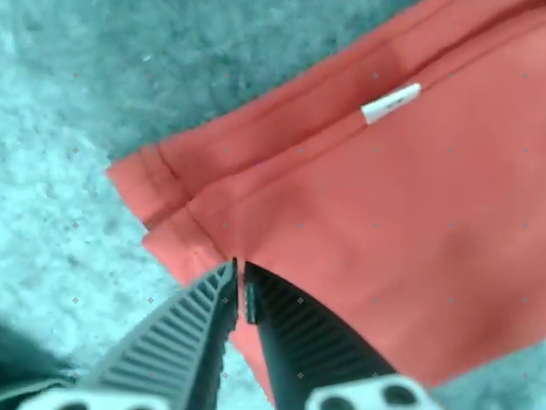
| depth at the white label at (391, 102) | 14.2 centimetres |
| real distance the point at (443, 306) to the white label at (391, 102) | 8.5 centimetres |
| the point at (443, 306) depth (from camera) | 16.5 centimetres |
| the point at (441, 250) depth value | 16.3 centimetres |
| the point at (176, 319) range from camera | 10.2 centimetres |
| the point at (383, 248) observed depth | 15.8 centimetres |
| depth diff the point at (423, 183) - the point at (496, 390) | -6.0 centimetres |
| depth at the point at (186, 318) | 10.2 centimetres |
